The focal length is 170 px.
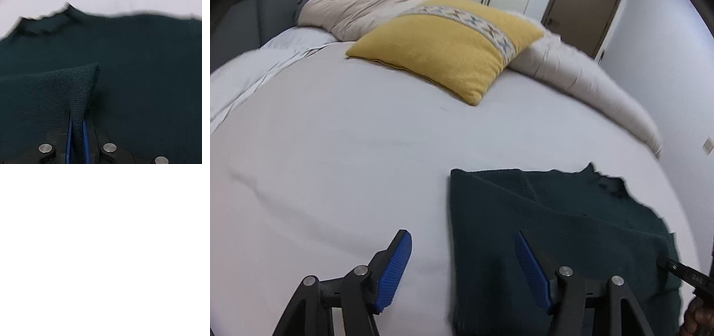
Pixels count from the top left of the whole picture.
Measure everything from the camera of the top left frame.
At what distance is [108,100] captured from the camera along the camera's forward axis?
6.31 inches

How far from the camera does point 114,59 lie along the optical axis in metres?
0.18

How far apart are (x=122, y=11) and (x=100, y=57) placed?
0.272 feet

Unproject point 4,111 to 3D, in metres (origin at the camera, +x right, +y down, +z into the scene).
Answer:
(-0.110, 0.036, 0.171)

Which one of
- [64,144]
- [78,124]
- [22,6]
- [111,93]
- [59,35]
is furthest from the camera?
[22,6]

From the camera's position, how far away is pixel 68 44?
205mm

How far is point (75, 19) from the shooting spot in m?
0.22

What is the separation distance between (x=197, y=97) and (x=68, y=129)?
122 millimetres

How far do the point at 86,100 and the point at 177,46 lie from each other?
0.12m

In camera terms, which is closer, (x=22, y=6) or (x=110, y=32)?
(x=110, y=32)

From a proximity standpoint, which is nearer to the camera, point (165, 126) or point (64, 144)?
point (64, 144)

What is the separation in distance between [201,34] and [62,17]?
0.19 m

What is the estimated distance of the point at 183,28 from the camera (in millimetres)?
183

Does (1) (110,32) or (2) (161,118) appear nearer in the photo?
(2) (161,118)

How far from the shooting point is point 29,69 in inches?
7.84

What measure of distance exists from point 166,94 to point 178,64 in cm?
3.6

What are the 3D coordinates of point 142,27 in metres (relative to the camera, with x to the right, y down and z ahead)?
(0.053, -0.066, 0.198)

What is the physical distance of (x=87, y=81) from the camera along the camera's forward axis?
0.458 ft

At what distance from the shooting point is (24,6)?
0.30 m

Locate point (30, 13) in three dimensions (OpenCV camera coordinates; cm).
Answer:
(-13.0, -12.9, 27.9)

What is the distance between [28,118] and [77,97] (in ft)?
0.21

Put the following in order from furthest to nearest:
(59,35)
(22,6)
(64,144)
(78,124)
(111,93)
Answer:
1. (22,6)
2. (59,35)
3. (111,93)
4. (78,124)
5. (64,144)

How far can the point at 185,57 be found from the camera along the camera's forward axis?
165mm
